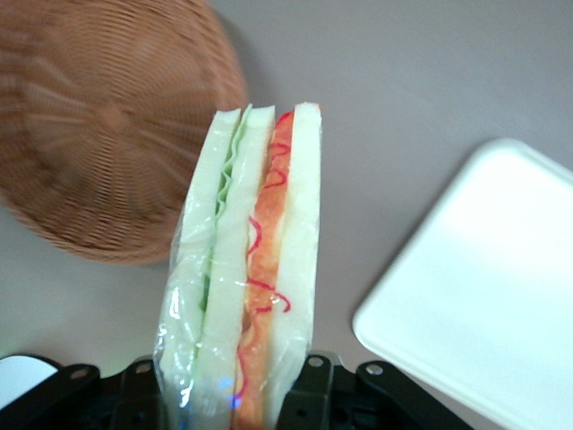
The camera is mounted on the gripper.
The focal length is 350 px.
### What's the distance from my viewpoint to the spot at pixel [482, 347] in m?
0.389 m

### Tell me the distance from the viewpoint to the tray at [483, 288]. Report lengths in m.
0.368 m

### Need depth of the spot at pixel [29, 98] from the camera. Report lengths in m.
0.365 m

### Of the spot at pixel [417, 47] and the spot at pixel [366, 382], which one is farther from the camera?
the spot at pixel [417, 47]

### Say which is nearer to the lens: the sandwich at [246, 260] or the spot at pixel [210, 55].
the sandwich at [246, 260]

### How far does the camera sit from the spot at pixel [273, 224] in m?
0.120 m

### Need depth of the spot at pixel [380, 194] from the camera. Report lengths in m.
0.359 m

